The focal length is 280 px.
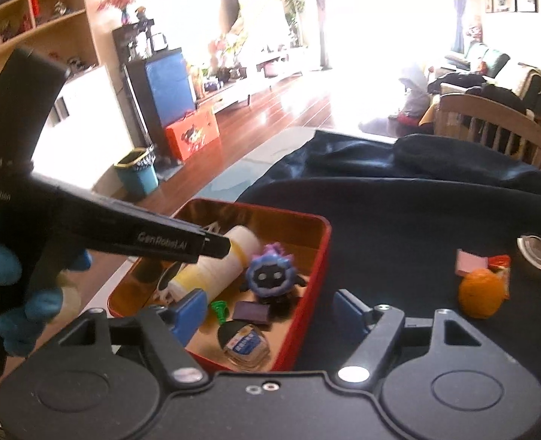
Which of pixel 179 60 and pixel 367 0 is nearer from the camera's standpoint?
pixel 179 60

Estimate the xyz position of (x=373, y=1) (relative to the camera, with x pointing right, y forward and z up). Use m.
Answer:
(1.576, 3.173, 3.409)

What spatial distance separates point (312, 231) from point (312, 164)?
0.204 metres

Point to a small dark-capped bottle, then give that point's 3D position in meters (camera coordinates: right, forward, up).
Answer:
(241, 344), at (-0.026, 0.235, -0.112)

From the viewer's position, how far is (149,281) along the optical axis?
30.3 cm

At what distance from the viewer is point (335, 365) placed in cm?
23.2

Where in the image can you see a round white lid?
(537,252)

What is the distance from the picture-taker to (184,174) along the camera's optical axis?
80.76 inches

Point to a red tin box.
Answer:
[317, 248]

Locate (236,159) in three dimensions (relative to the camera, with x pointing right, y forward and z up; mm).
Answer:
(-261, 2130, 465)

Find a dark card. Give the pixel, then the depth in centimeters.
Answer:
(250, 311), 26.5 centimeters

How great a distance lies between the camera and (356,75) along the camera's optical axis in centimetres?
375.7

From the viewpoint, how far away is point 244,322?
257 millimetres

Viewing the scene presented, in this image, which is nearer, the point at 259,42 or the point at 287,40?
the point at 259,42

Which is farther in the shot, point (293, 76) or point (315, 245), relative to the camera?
point (293, 76)

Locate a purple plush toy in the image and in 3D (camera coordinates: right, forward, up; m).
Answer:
(272, 275), at (0.002, 0.262, -0.052)

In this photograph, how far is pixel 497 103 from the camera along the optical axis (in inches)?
26.10

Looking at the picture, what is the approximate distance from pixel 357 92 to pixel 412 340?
12.163 feet

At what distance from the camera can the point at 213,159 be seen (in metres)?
2.184

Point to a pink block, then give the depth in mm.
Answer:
[469,261], 283 mm

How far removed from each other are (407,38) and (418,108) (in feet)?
8.059

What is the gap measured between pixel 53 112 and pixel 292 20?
364.4 centimetres

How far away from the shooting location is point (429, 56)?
306.7cm
